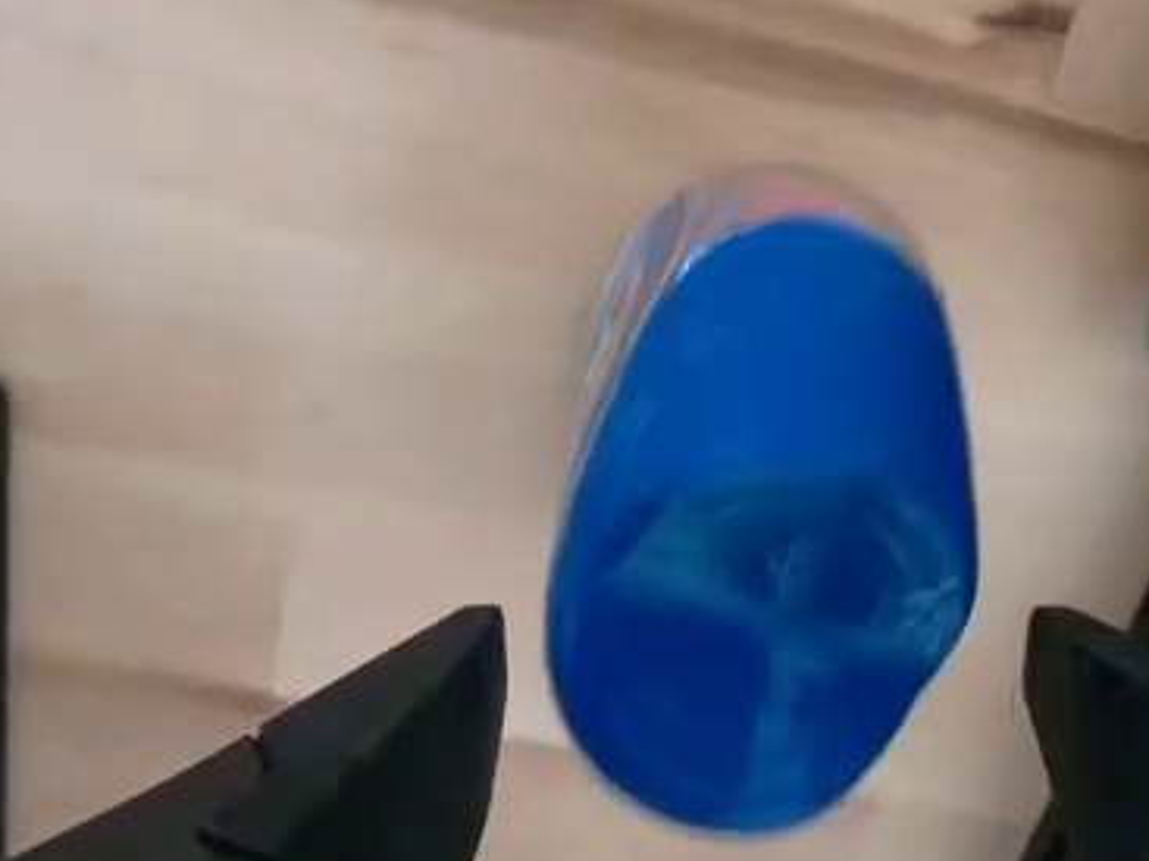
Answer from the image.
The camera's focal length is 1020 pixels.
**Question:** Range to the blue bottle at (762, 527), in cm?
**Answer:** 8.9 centimetres

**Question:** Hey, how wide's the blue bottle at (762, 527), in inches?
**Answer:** 1.5 inches

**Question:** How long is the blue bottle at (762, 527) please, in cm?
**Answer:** 6.3 centimetres

